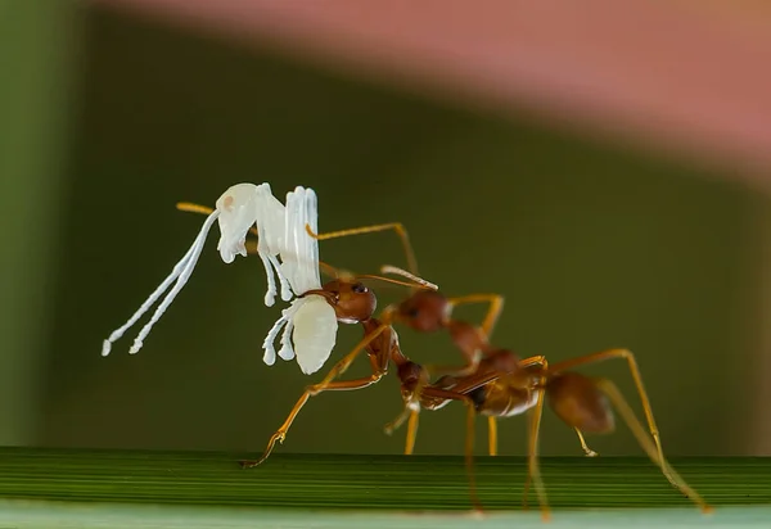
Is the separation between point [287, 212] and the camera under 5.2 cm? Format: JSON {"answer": true}
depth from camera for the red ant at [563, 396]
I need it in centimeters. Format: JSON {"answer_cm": 3.3}
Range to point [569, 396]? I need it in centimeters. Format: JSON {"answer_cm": 3.3}
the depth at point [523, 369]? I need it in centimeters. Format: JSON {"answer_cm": 3.6}
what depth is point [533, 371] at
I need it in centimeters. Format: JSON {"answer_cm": 3.5}
